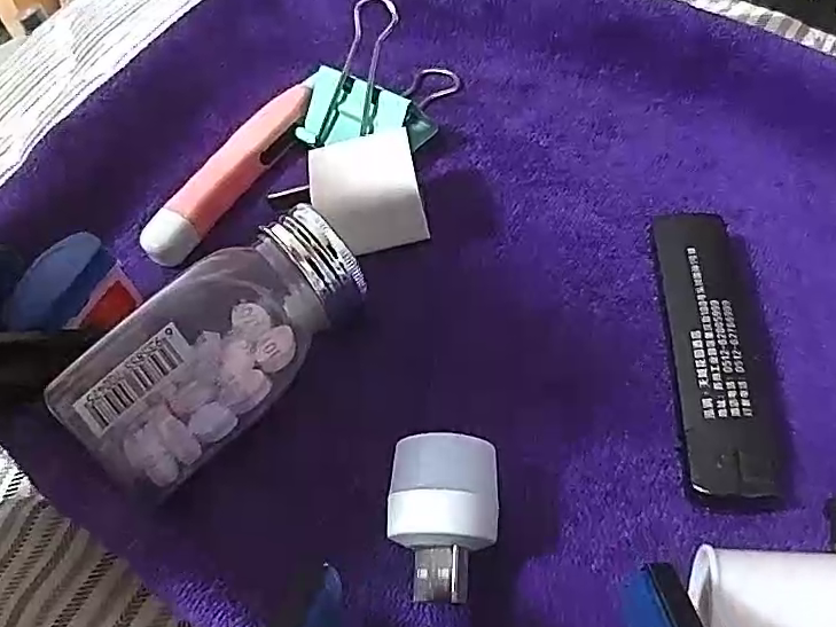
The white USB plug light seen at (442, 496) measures 23 mm across.
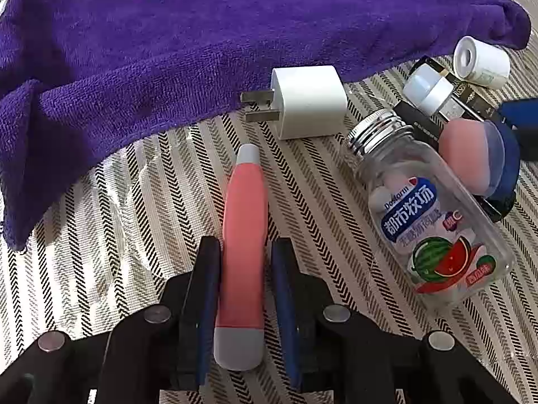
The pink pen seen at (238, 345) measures 14 mm across.
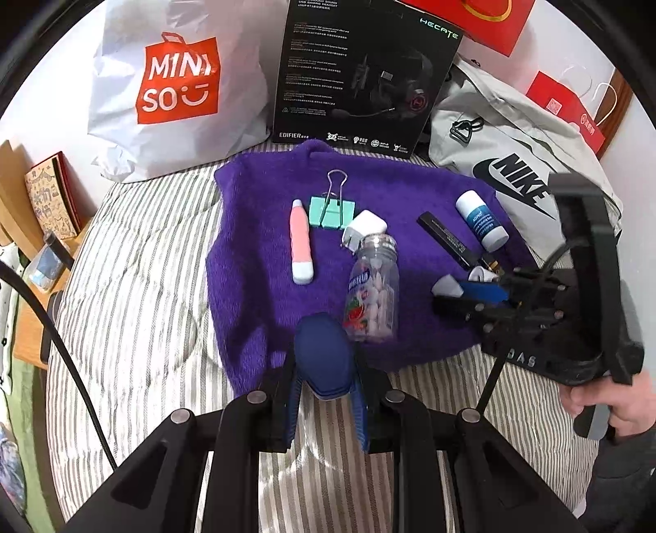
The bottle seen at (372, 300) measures 36 mm across.
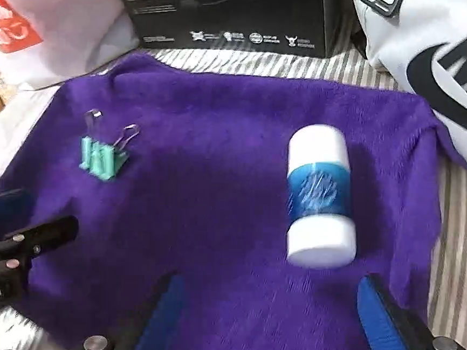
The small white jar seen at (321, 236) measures 34 mm across.
